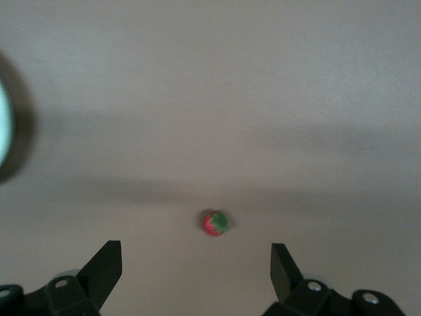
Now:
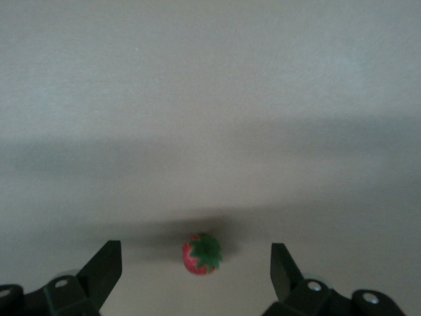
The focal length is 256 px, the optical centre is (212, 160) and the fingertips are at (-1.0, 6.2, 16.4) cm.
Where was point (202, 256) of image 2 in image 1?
[216, 224]
